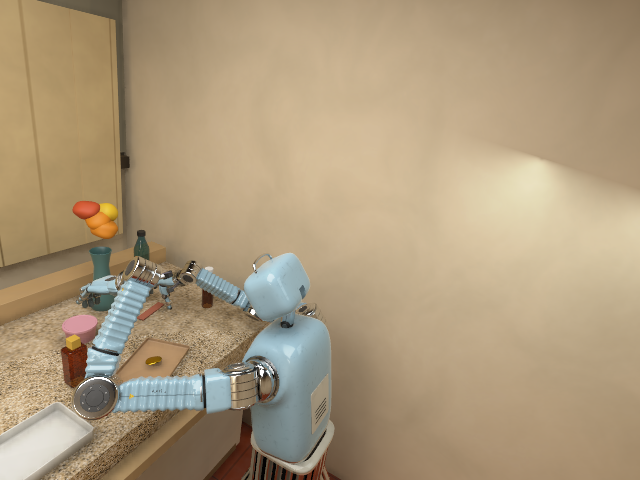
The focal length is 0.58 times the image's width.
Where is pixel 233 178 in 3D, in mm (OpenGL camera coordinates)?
(-395, 281, -1744)

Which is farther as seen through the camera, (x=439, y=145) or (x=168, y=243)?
(x=168, y=243)

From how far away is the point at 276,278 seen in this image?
0.960m

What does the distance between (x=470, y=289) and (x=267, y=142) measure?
0.995 metres

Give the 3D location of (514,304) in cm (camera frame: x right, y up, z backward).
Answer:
(67.8, -22.5, -133.1)

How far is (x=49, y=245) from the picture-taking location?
1777mm

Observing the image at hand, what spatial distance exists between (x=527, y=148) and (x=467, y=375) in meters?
0.864

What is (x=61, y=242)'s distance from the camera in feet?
5.983

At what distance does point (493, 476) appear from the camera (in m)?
1.545

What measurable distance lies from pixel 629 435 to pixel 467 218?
89.6 centimetres

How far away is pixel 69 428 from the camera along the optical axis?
3.309 feet

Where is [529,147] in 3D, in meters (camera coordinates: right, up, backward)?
(0.651, 0.287, -1.186)

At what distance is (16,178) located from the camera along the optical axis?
1574 mm

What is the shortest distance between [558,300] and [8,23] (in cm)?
217.6

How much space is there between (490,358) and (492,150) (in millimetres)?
757

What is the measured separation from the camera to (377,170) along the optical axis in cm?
142.7

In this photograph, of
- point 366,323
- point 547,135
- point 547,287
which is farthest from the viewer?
point 366,323

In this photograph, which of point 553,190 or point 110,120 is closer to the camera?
point 553,190

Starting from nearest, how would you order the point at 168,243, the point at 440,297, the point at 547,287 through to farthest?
the point at 547,287
the point at 440,297
the point at 168,243

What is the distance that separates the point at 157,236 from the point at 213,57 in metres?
0.989

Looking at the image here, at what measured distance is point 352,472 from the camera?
1.892 m

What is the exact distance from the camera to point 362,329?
5.391 ft

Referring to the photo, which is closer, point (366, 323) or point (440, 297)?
point (440, 297)
